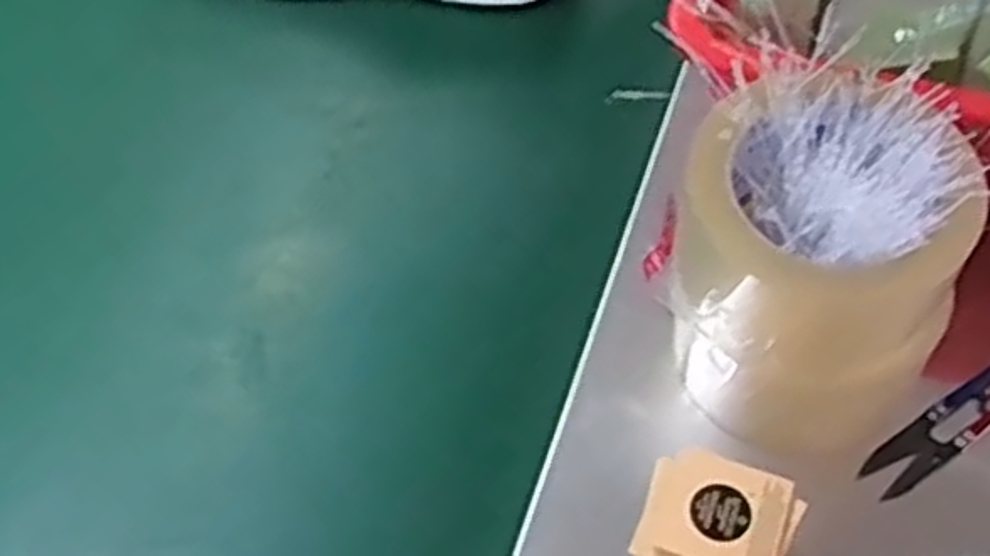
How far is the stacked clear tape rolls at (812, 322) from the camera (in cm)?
44.7
